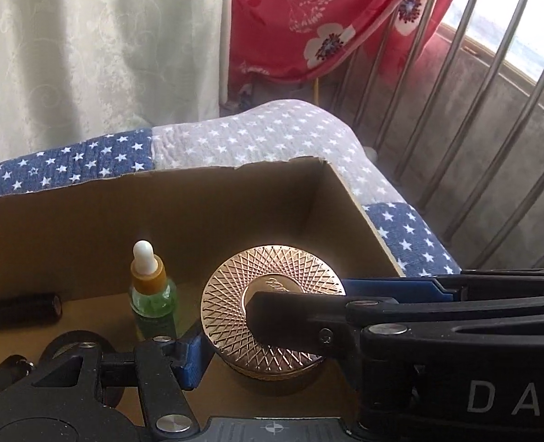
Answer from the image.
Which one is deeper in the image, the spot at [317, 112] or the red floral cloth near [321, 11]?
red floral cloth near [321, 11]
is the engraved lid near [229, 299] further away than 5.4 cm from cam
Yes.
Looking at this photo, what's the depth of the green dropper bottle near [149, 295], in cm? Digits only.
18.9
How far does the spot at [460, 314] lie from the point of view of this shot, in cm? Digits only.
6.3
Need depth of the cardboard box near [101, 217] from the camera. In cm, please. Digits only.
19.6
how far away is the spot at [58, 8] from the camera in this shot
In cm, please. Digits only.
53.1
